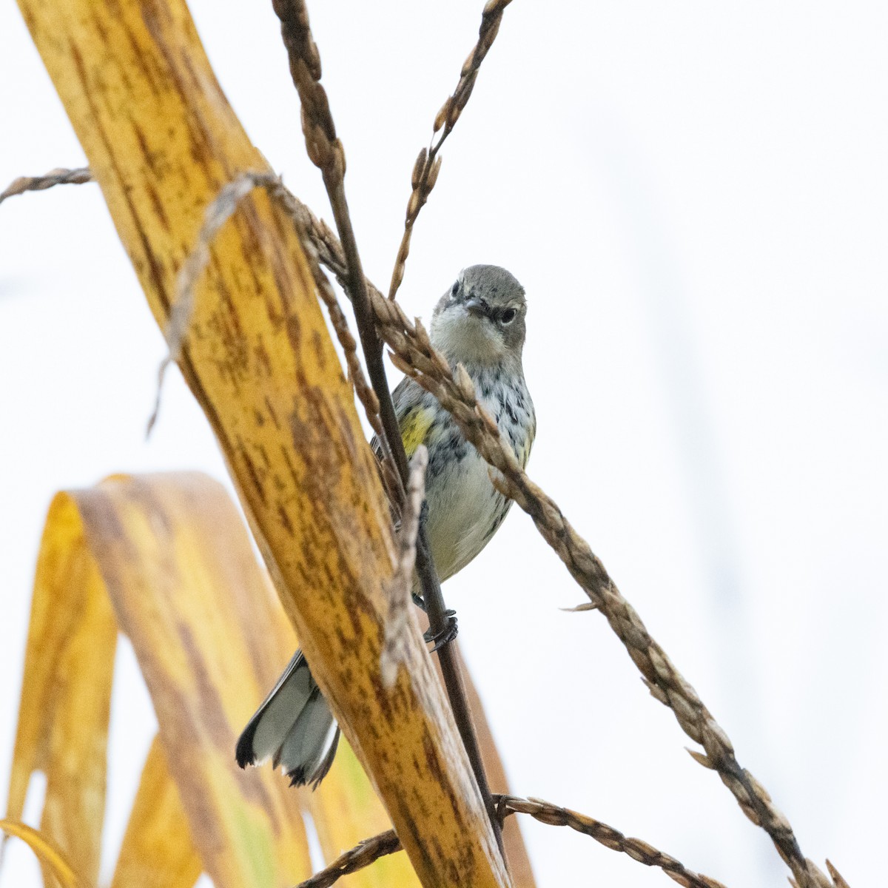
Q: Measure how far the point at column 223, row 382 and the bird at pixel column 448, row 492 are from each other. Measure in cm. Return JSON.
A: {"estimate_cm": 19.1}
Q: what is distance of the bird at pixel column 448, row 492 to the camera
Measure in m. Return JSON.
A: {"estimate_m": 0.391}
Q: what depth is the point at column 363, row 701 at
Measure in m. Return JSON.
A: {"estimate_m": 0.208}
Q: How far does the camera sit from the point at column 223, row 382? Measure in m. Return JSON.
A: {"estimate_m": 0.203}
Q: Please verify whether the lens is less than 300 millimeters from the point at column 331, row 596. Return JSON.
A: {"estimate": true}
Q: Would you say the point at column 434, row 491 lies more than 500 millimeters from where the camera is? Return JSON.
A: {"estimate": false}
